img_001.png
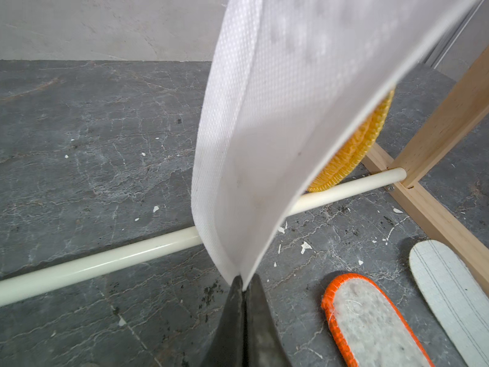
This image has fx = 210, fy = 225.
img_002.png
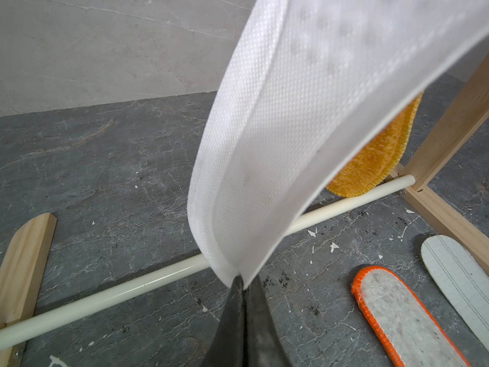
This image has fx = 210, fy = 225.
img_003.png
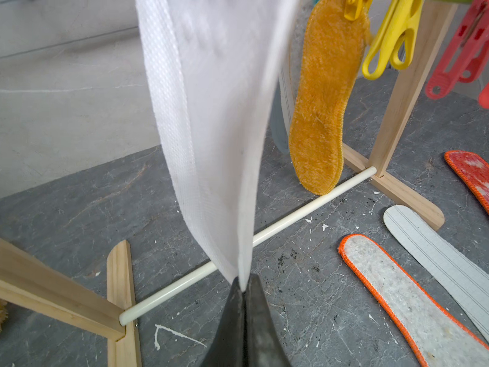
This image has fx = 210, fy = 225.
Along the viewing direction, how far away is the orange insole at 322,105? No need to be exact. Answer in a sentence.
It's 22 centimetres away.
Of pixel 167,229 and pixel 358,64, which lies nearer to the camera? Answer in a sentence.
Pixel 358,64 is closer to the camera.
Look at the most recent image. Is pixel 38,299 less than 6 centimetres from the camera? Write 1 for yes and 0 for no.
0
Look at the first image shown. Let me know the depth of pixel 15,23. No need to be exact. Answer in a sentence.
It's 30 centimetres away.
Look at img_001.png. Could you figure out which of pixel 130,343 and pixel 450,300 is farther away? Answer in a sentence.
Pixel 450,300 is further away.
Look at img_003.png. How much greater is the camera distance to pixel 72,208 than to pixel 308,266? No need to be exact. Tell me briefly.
12 centimetres farther.
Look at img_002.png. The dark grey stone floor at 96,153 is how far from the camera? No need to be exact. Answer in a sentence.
That's 31 centimetres.
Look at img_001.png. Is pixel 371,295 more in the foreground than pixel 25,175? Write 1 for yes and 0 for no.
1
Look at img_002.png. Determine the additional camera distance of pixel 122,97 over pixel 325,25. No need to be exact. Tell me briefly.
About 34 centimetres.
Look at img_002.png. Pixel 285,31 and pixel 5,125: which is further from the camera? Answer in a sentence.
Pixel 5,125 is the more distant one.
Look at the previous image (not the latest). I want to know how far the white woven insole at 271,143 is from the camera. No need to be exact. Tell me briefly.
About 8 centimetres.
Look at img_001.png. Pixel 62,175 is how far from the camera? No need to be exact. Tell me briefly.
Approximately 20 centimetres.
